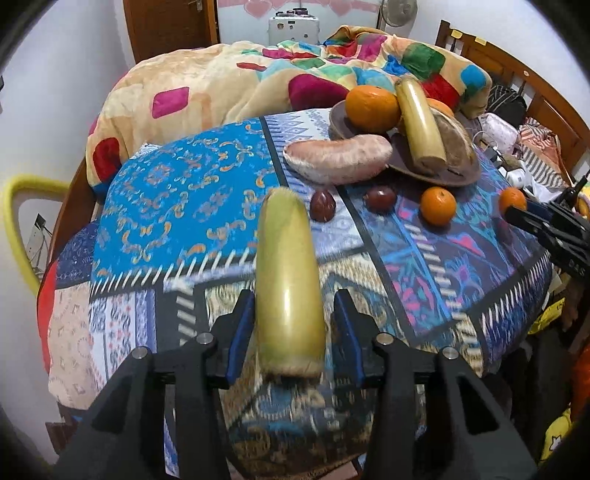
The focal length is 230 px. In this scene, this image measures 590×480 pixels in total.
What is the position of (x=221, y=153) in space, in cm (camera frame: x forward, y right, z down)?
(22.5, -8.1, -9.2)

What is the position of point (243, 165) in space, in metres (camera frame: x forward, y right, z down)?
(0.213, -0.051, -0.072)

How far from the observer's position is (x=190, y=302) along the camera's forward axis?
13.7 cm

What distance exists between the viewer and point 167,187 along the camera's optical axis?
20.1 centimetres

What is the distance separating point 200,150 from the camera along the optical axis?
229mm

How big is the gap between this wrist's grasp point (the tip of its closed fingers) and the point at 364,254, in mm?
60

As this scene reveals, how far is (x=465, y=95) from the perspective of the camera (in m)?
0.43

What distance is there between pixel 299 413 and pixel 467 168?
263 millimetres

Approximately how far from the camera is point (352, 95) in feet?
0.70

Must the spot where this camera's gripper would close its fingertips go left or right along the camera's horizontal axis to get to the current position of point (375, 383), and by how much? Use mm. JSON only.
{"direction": "right", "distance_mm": 28}

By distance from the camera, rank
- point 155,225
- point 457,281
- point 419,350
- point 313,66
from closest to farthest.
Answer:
point 419,350 → point 457,281 → point 155,225 → point 313,66

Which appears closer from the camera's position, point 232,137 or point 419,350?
point 419,350

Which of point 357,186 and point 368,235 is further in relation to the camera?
point 357,186

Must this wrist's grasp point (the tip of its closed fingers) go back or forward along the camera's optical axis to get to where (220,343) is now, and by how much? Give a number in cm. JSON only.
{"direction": "back", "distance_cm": 5.4}

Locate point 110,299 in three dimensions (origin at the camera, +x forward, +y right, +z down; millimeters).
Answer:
(133, -151, 50)

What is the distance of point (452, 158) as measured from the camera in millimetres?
190

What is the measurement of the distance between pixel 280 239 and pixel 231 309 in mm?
57

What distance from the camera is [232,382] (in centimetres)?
6.3

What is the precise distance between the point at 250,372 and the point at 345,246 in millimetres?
106

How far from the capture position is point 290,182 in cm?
19.8

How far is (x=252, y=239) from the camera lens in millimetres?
165

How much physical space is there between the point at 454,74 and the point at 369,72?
0.27 meters

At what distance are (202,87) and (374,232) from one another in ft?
1.58

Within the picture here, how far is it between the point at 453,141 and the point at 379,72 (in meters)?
0.50

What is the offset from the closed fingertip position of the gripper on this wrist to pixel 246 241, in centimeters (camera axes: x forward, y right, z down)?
(3.4, -3.6, -3.2)

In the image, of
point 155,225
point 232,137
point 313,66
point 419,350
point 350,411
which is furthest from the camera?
point 313,66

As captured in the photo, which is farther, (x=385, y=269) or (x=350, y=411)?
(x=385, y=269)
